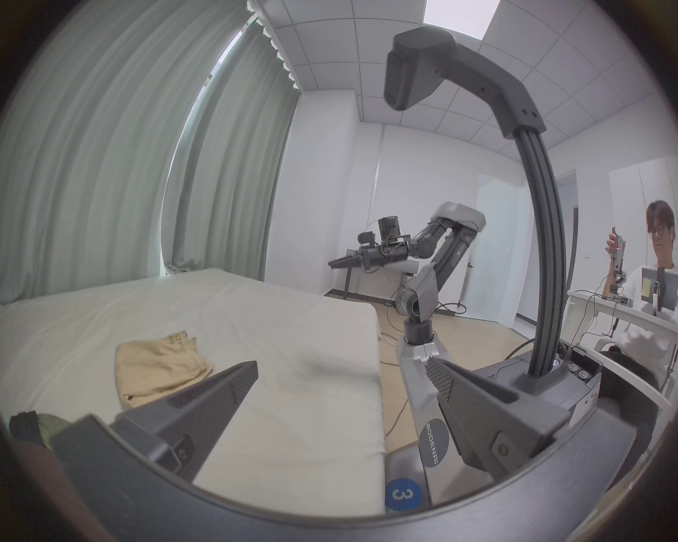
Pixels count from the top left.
excess range of the spot at pixel (x=311, y=193) relative to the spot at pixel (x=257, y=415):
6.1 feet.
the spot at pixel (x=483, y=195) depth:
8.3 feet.
range to the spot at pixel (x=171, y=288):
2.7 feet.
the spot at pixel (x=373, y=192) depth:
8.9 feet.
measured depth of the spot at pixel (x=201, y=166):
3.5 feet.
range to the spot at pixel (x=406, y=161):
8.5 feet.
